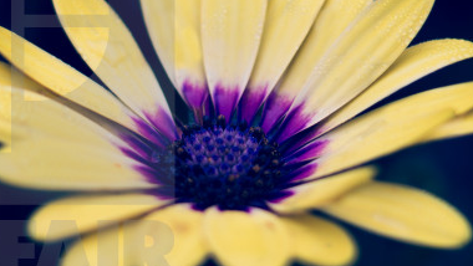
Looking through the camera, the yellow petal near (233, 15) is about 0.17 m away.
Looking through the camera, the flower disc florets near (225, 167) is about 0.18 m away.
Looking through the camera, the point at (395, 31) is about 0.16 m away.
